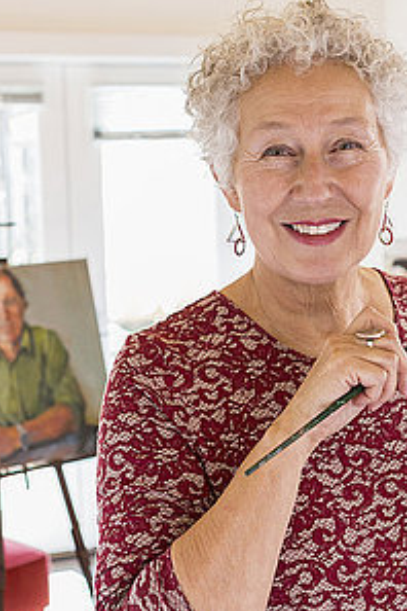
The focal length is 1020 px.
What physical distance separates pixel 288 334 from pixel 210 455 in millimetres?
186

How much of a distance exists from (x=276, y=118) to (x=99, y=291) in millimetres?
3453

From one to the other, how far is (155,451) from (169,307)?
356 cm

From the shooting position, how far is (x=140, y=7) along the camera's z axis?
14.4 feet

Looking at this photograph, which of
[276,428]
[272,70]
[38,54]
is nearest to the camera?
[276,428]

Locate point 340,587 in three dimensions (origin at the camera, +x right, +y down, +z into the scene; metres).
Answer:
(0.15, 0.31, 1.12)

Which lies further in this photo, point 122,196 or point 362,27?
point 122,196

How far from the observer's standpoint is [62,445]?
9.95ft

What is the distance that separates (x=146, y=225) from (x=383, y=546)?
3.57 metres

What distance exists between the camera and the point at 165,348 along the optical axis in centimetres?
121

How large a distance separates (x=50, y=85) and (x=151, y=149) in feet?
1.73

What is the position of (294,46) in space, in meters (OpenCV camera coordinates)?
(0.11, -0.30, 1.18)

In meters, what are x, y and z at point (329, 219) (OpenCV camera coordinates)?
(0.15, -0.10, 1.18)

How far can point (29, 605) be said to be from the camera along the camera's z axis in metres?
3.35

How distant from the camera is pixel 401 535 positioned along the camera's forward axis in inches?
45.0

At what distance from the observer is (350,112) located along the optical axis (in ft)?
3.89

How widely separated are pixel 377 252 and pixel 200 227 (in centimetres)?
88

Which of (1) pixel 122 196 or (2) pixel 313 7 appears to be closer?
(2) pixel 313 7

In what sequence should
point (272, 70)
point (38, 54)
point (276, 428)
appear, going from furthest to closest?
point (38, 54) > point (272, 70) > point (276, 428)

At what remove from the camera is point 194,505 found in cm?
112

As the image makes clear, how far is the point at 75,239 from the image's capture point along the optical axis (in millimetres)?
4532

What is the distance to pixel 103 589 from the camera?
1.11 m
